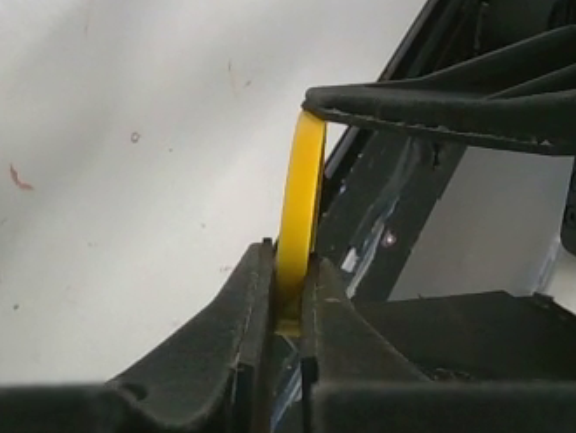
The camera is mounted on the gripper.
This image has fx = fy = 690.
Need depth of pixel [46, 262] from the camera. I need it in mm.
254 millimetres.
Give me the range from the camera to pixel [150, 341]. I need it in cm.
31.0 centimetres.
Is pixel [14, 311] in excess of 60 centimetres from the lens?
No.
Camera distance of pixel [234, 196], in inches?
13.1 inches.
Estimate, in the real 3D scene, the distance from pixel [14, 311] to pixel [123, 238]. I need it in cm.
5.1 centimetres.
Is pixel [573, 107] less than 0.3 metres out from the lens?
Yes.
